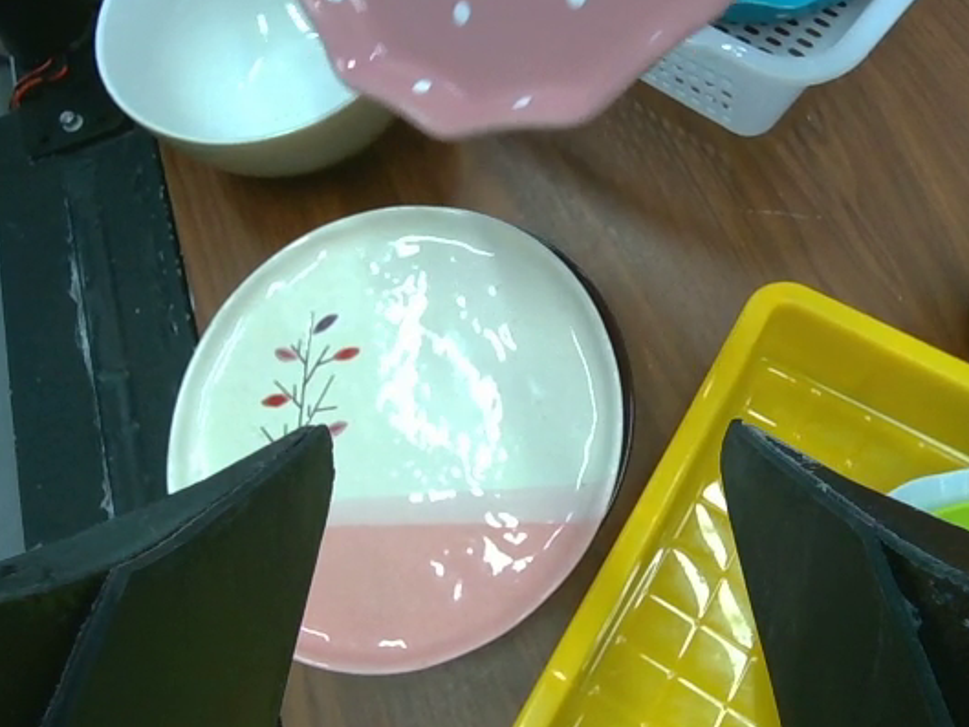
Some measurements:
1. On which side should I place a label so it stays clear of the large cream bowl at pixel <224, 32>, right or left?
right
2. Pushing the large cream bowl at pixel <224, 32> from its left side in the image, would it travel toward the edge or the middle of the photo?
the middle
